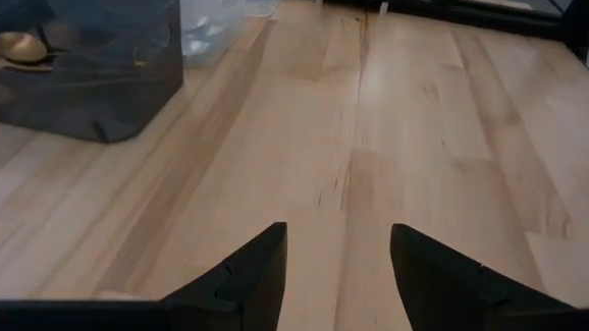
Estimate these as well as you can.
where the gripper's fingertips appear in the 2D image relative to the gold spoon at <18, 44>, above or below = below
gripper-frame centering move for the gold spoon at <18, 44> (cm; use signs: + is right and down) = -29.7, -7.5
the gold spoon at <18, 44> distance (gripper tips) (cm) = 39.3
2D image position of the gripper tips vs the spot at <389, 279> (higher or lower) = higher
